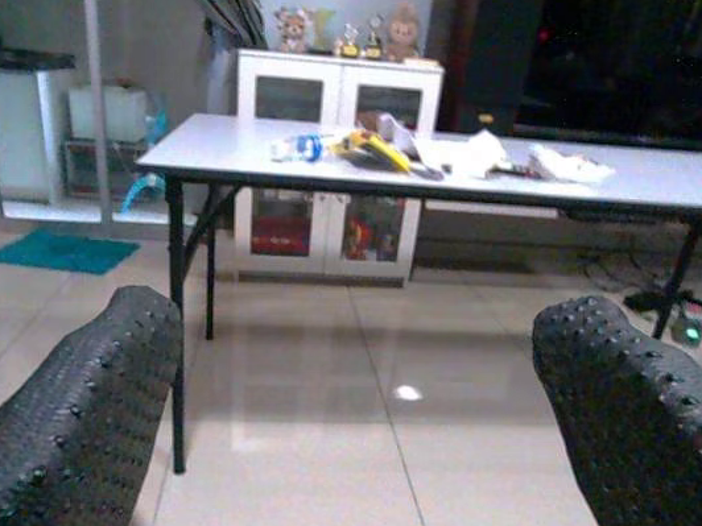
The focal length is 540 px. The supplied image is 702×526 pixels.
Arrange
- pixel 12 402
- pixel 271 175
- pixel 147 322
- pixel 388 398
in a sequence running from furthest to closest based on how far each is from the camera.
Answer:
1. pixel 388 398
2. pixel 271 175
3. pixel 147 322
4. pixel 12 402

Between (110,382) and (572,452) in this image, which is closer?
(110,382)

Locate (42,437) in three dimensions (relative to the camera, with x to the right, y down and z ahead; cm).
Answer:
(-3.5, 2.0, 5.8)

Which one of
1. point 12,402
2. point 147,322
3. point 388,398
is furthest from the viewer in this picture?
point 388,398

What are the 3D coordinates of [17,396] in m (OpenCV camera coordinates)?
(-0.042, 0.017, 0.064)

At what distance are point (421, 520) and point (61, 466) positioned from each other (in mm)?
1213

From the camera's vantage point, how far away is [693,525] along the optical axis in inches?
2.60

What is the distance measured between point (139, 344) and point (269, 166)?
35.45 inches

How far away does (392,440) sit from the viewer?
1.348m

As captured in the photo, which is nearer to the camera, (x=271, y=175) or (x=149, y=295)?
(x=149, y=295)

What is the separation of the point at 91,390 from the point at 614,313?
0.082 meters

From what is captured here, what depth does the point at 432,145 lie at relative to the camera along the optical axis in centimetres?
116.8

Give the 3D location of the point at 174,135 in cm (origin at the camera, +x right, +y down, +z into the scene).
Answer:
(-37.2, -27.0, 111.4)

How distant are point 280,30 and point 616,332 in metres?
2.122

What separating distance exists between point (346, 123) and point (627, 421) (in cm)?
191.2

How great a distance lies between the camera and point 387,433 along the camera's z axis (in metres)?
1.377

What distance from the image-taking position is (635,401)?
76 millimetres

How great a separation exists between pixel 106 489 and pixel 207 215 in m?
1.055

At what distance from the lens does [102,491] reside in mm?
66

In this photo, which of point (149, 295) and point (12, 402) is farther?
point (149, 295)

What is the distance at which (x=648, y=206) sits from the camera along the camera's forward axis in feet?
3.384

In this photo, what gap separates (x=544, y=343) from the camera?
0.101 metres

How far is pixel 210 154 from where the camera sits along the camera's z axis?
980 millimetres
